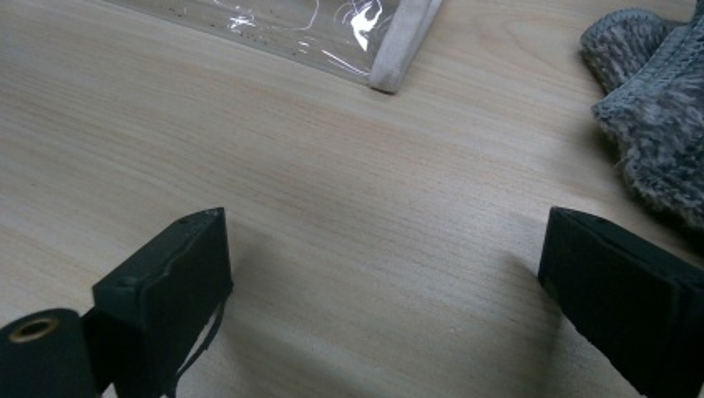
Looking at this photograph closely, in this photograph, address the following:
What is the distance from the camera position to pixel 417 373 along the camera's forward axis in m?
0.090

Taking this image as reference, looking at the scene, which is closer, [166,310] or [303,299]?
[166,310]

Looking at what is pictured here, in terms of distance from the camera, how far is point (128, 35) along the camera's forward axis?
0.500 feet

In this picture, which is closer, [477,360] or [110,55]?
[477,360]

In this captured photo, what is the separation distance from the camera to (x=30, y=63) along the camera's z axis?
5.72 inches

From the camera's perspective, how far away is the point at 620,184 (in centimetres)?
11.4

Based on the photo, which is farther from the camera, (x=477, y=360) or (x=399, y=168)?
(x=399, y=168)

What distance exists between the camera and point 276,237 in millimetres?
108

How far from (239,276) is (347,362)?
0.038 meters

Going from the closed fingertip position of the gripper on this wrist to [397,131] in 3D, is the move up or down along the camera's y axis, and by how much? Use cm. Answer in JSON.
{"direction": "up", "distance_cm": 3.0}

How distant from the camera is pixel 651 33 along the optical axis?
0.122 metres

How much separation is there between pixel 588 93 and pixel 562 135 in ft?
0.079

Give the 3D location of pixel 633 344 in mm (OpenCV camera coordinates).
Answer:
(49, 25, 62)

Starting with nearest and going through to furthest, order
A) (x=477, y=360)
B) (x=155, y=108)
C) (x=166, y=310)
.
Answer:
(x=166, y=310)
(x=477, y=360)
(x=155, y=108)

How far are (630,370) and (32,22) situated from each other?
0.238 metres

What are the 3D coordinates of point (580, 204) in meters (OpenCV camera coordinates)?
(0.071, 0.002, 0.111)

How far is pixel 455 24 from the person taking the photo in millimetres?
152

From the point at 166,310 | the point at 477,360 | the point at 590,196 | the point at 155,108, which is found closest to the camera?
the point at 166,310

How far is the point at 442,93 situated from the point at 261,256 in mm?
87

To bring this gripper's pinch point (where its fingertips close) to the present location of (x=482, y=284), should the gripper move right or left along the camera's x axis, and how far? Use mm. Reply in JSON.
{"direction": "right", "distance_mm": 28}

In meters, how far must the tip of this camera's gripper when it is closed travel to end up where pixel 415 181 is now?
0.017

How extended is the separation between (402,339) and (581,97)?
11.0 centimetres

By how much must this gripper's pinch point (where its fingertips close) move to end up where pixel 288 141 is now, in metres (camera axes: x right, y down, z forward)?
(-0.031, -0.026, 0.012)

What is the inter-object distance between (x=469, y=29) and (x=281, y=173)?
101 mm

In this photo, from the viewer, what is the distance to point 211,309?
7.8 centimetres

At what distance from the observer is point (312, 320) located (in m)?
0.097

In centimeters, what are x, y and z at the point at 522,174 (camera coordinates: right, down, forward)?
(5.5, -0.8, 11.7)
